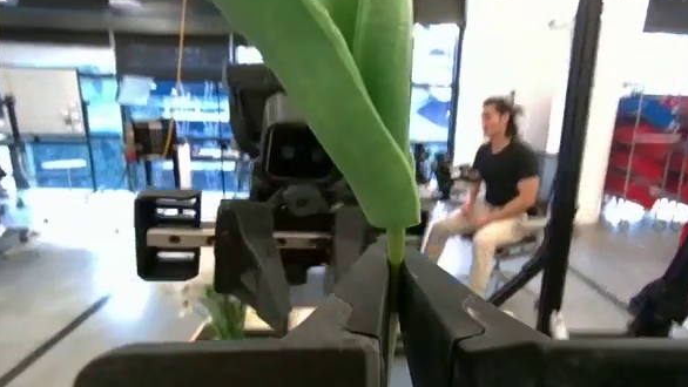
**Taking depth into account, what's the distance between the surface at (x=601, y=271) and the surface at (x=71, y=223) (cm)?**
~507.5cm.

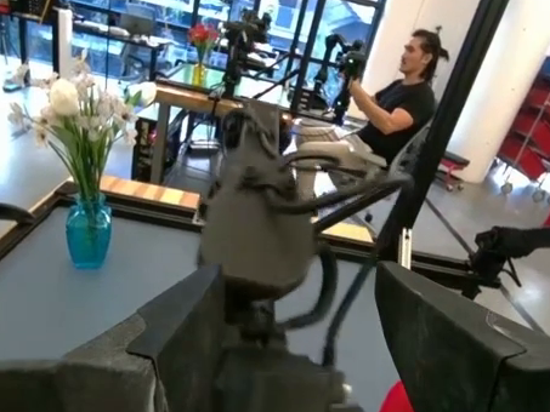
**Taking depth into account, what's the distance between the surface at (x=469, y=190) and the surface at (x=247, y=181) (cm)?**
~489.7cm.

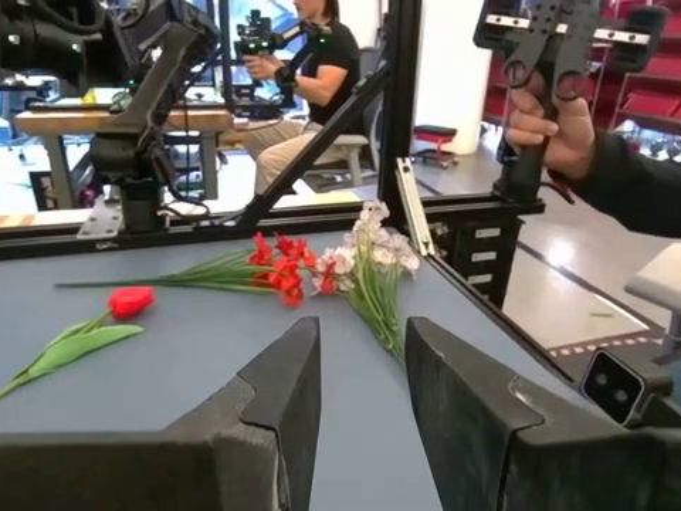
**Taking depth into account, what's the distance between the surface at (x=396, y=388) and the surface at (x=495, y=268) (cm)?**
~49.3cm.

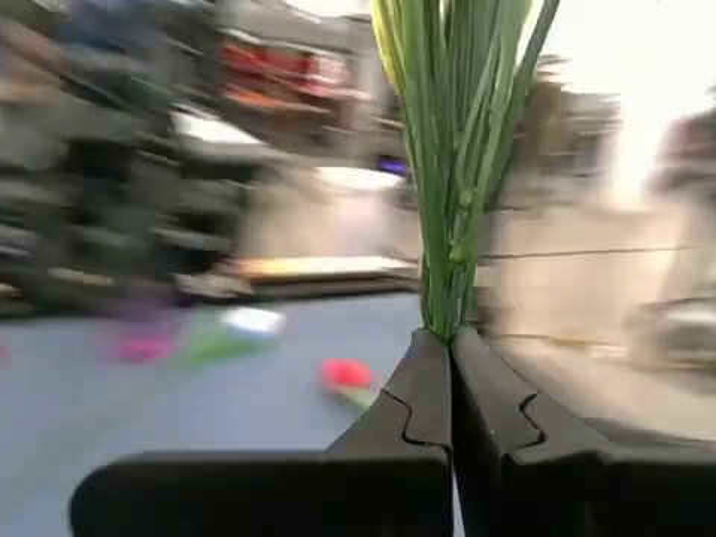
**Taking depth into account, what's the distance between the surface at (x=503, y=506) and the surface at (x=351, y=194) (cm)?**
~314.4cm.

